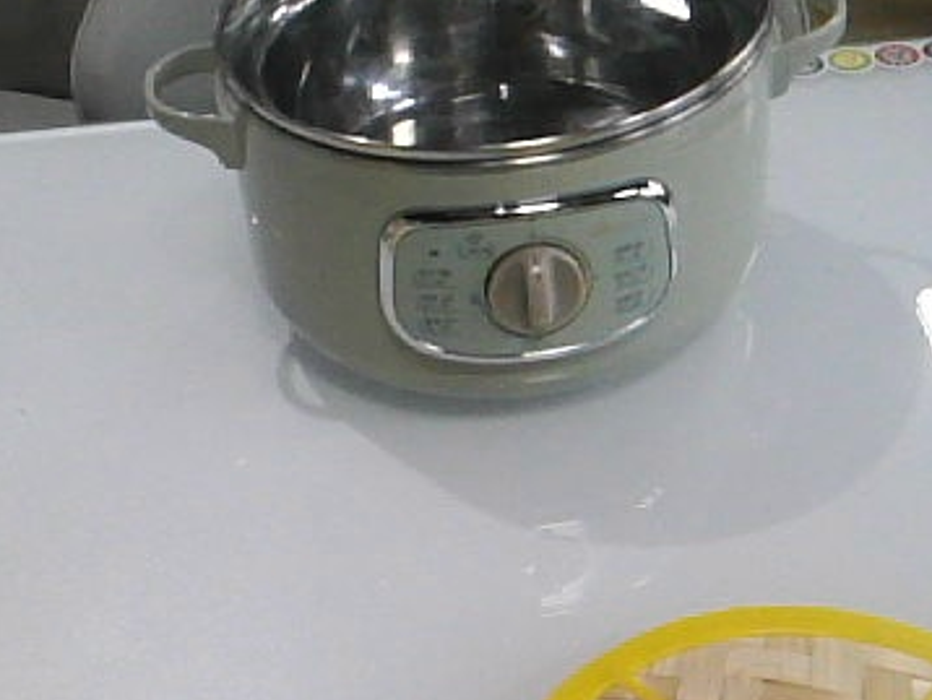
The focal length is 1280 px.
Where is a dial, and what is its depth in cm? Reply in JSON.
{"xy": [527, 290], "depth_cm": 50.6}
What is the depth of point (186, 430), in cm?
59.8
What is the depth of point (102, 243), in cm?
71.0
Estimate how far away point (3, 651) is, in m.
0.517
